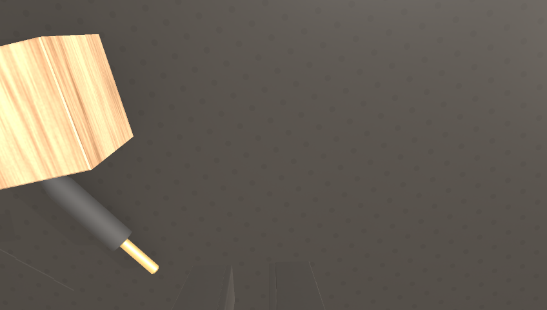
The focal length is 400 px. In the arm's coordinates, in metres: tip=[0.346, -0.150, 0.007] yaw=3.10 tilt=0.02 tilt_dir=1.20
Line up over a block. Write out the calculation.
Block: at (57, 108)
Spot straight below the gripper: (258, 200)
Offset right in the picture ~ -0.051 m
Offset up in the picture ~ 0.046 m
Picture right, in the arm's axes = (cos(yaw), sin(yaw)) = (cos(3.10), sin(3.10)) = (-0.999, 0.042)
Picture up, in the arm's axes = (-sin(yaw), cos(yaw)) = (-0.042, -0.999)
Move = offset right * picture right + offset up * picture up = -0.051 * (-0.999, 0.042) + 0.046 * (-0.042, -0.999) = (0.049, -0.048) m
Goal = tip + move = (0.346, -0.150) + (0.049, -0.048) = (0.395, -0.198) m
Distance to move = sqrt(0.049**2 + (-0.048)**2) = 0.069 m
Lined up to begin with (within 0.02 m)? 0.069 >= 0.02, so no
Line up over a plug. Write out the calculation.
Plug: at (94, 217)
Spot straight below the gripper: (258, 200)
Offset right in the picture ~ -0.061 m
Offset up in the picture ~ -0.001 m
Picture right, in the arm's axes = (cos(yaw), sin(yaw)) = (cos(3.10), sin(3.10)) = (-0.999, 0.042)
Picture up, in the arm's axes = (-sin(yaw), cos(yaw)) = (-0.042, -0.999)
Move = offset right * picture right + offset up * picture up = -0.061 * (-0.999, 0.042) + (-0.001) * (-0.042, -0.999) = (0.061, -0.002) m
Goal = tip + move = (0.346, -0.150) + (0.061, -0.002) = (0.407, -0.152) m
Distance to move = sqrt(0.061**2 + (-0.002)**2) = 0.061 m
Lined up to begin with (within 0.02 m)? 0.061 >= 0.02, so no
